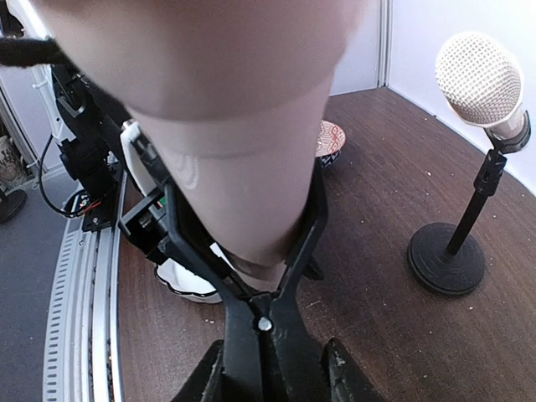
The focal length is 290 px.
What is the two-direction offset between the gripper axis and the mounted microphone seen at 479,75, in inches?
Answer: 3.7 inches to the right; 3.9 inches up.
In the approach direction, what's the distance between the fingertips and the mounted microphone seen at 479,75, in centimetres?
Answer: Around 5.0 centimetres.
